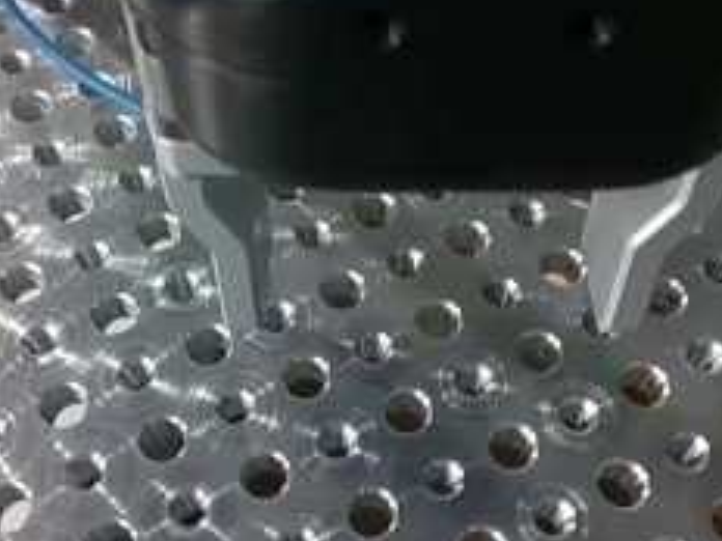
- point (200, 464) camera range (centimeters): 17.1
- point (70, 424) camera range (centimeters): 17.5
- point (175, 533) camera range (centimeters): 16.5
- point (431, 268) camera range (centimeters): 19.1
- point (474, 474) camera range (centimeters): 17.0
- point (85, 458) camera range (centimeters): 17.2
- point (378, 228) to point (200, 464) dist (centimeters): 6.0
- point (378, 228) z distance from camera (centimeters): 19.6
